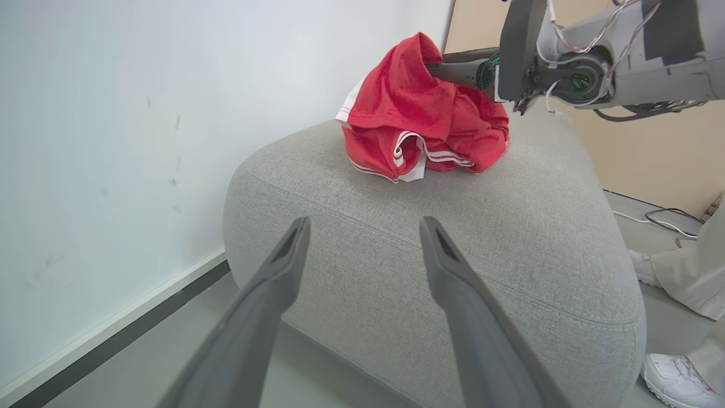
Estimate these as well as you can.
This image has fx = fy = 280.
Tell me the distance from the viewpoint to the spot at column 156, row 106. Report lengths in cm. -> 37.8cm
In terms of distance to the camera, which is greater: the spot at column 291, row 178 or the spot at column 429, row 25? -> The spot at column 429, row 25
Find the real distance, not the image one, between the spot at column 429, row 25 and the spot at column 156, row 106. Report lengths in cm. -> 113.3cm
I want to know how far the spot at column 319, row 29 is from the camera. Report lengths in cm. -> 60.0cm
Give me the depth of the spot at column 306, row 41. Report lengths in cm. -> 58.4cm
